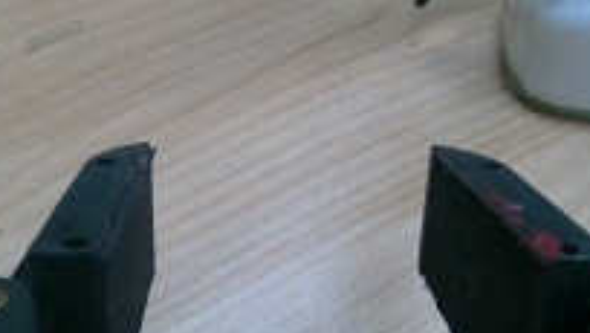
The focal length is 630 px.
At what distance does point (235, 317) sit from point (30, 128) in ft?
0.300

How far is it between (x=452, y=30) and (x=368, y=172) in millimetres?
86

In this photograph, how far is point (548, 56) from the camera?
196 mm

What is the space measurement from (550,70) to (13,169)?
163 mm

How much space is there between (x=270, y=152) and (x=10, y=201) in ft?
0.246

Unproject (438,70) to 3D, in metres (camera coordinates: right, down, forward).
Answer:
(0.048, -0.033, 0.220)

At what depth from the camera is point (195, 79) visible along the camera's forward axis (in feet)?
0.683

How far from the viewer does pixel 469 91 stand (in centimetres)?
21.3

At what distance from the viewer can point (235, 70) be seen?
213 mm

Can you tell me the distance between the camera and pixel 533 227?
0.080 metres

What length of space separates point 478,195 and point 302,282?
74 millimetres

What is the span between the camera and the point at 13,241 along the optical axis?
6.11 inches

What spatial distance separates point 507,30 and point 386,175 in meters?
0.075

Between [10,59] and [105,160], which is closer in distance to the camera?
[105,160]

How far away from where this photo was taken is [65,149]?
18.1cm

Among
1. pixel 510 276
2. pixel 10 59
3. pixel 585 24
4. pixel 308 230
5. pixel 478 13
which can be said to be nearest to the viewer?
pixel 510 276

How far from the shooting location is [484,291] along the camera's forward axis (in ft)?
0.285

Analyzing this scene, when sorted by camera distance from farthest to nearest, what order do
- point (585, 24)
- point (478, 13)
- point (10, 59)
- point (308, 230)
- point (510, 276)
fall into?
point (478, 13) > point (10, 59) > point (585, 24) > point (308, 230) > point (510, 276)

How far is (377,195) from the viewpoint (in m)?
0.177

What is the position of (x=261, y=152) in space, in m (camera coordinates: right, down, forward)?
(-0.010, -0.004, 0.185)

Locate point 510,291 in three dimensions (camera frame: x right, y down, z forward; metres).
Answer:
(0.026, 0.015, 0.080)

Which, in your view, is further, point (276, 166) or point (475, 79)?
point (475, 79)

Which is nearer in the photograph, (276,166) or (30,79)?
(276,166)
